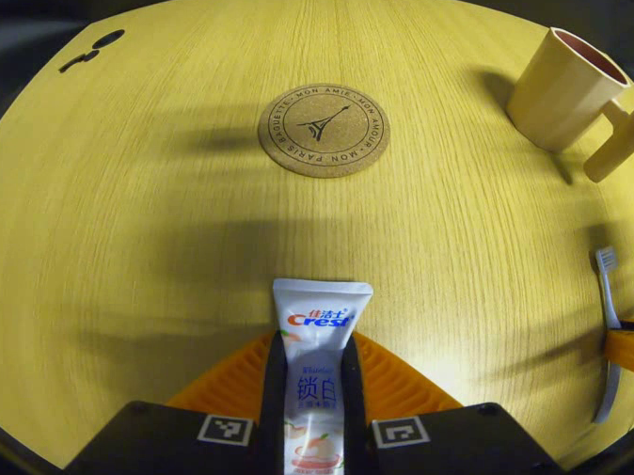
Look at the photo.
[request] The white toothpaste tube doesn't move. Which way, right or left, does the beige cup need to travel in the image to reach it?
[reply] Left
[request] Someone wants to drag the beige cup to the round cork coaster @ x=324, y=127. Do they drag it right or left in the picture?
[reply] Left
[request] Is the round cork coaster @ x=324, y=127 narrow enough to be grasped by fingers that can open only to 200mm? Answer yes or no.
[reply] Yes
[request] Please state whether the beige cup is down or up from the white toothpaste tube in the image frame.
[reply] Up
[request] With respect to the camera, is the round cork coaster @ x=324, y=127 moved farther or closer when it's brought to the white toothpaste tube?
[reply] Closer
